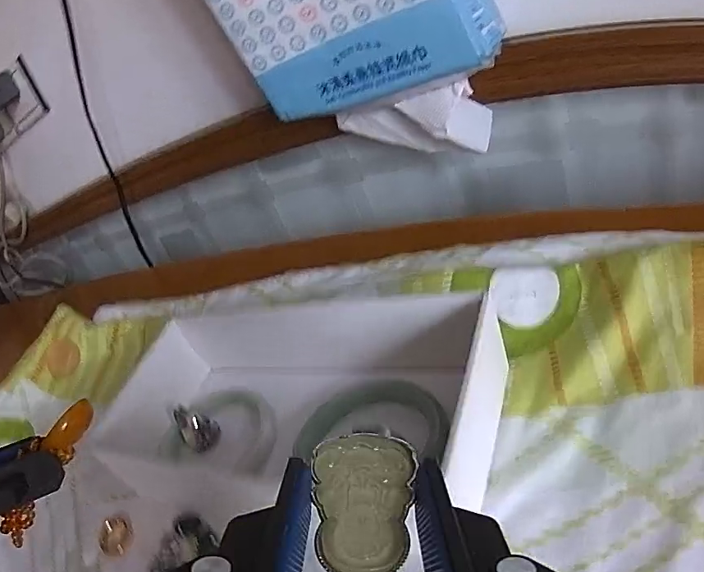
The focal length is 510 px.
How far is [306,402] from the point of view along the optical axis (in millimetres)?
254

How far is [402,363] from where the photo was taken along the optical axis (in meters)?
0.241

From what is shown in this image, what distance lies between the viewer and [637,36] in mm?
254

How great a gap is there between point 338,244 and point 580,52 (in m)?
0.226

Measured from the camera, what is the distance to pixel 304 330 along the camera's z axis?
0.814 feet

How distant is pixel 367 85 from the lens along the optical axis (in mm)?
300

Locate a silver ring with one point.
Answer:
[195, 427]

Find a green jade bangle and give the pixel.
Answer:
(377, 400)

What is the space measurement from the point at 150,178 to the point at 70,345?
193 millimetres

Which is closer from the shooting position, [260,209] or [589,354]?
[589,354]

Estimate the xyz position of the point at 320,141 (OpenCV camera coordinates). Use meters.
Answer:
(-0.027, -0.126, 0.429)

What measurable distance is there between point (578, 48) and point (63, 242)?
26.45 inches

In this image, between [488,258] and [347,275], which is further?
[347,275]

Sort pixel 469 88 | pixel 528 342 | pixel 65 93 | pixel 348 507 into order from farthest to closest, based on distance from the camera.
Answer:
pixel 65 93 → pixel 469 88 → pixel 528 342 → pixel 348 507

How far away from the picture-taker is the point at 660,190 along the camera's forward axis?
13.51 inches

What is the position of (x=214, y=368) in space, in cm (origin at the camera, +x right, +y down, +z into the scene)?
(-8.5, 4.9, 30.2)

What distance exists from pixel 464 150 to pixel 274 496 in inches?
10.11

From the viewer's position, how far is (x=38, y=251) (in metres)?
0.652

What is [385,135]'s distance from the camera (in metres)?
0.347

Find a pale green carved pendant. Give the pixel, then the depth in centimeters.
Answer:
(363, 511), 11.1 centimeters
